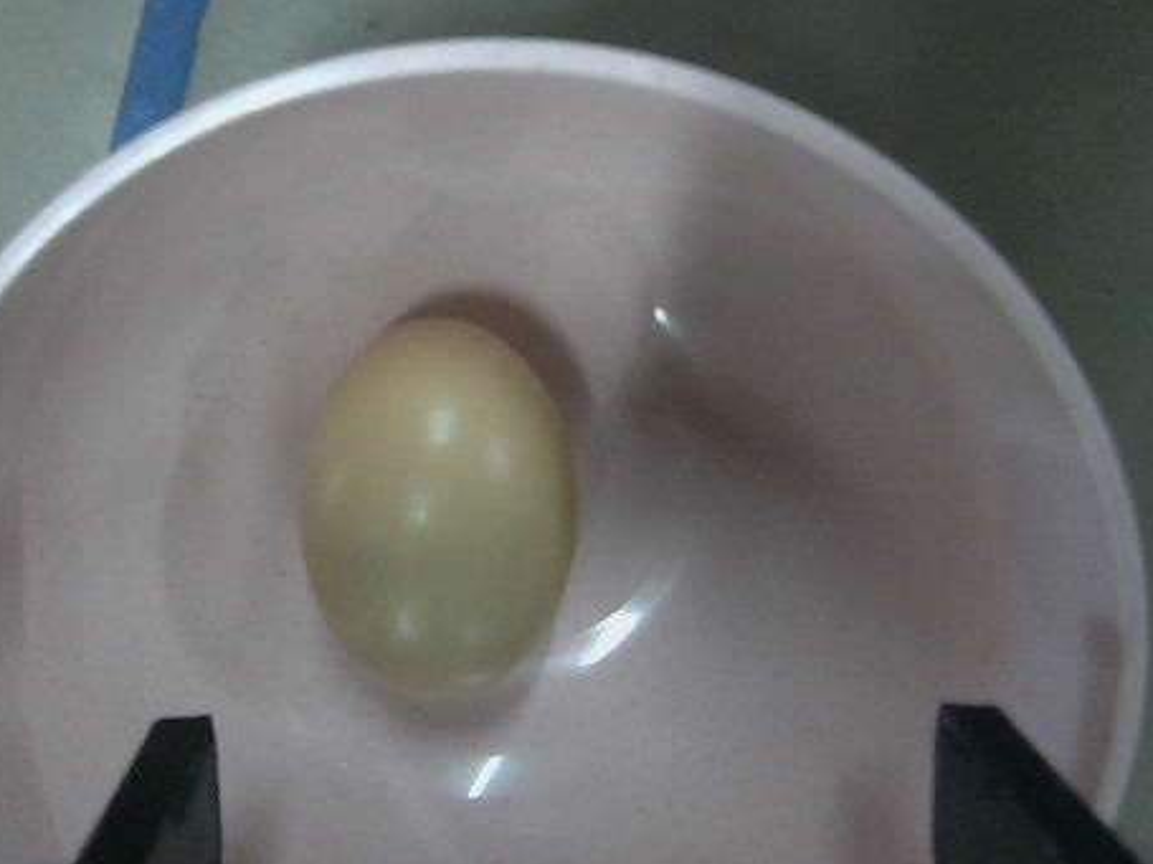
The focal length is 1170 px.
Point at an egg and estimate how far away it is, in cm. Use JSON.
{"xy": [439, 508], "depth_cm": 16.8}
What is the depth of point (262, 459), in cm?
19.3
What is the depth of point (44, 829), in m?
0.15
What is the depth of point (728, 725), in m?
0.19
